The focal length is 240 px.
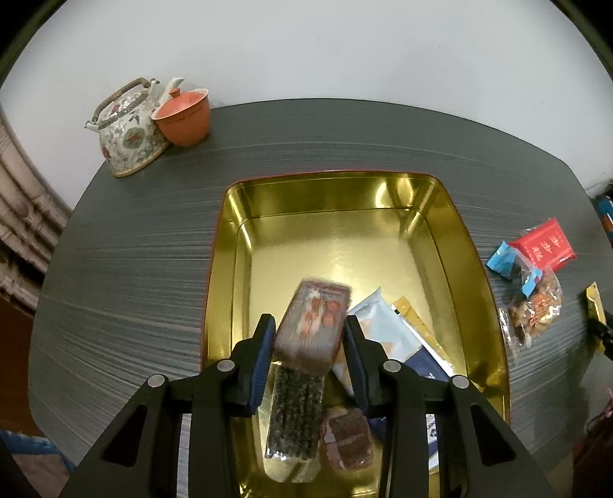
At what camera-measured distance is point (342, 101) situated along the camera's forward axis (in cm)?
33.8

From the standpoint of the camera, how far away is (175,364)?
0.497ft

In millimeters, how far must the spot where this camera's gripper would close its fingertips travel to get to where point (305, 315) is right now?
22

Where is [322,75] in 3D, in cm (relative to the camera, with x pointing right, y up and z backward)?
(2.4, 30.6, -30.8)

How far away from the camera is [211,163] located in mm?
264

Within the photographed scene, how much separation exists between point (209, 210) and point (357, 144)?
194 mm

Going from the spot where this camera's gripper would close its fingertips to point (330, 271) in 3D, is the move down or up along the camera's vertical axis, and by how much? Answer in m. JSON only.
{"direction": "up", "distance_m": 0.024}

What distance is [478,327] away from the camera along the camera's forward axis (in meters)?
0.130

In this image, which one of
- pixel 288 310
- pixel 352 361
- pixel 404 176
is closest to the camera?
pixel 352 361

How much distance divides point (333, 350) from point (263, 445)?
0.322 ft

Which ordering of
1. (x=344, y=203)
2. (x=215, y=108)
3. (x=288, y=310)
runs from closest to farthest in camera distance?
(x=288, y=310), (x=344, y=203), (x=215, y=108)

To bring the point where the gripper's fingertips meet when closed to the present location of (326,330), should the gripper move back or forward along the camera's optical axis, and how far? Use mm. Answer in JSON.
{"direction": "back", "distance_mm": 24}

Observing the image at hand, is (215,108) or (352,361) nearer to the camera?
(352,361)

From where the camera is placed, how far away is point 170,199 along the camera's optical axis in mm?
237

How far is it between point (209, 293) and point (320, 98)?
380 mm

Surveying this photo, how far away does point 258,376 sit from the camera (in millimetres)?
78

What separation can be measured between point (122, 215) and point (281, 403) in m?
0.289

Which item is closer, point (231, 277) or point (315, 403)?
point (315, 403)

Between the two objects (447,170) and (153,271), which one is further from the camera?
(447,170)

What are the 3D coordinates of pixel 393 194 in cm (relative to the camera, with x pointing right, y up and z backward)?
(7.5, 5.7, -19.3)

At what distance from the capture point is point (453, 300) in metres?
0.167

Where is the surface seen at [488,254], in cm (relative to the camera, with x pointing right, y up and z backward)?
(18.4, 0.5, -19.0)

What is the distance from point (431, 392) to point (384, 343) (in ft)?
0.203

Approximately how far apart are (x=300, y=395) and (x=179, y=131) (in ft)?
1.087

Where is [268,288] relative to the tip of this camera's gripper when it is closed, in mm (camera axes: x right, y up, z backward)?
(-30, 12, -49)

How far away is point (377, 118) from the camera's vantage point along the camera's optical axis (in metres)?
0.307

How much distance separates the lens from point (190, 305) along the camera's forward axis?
6.92 inches
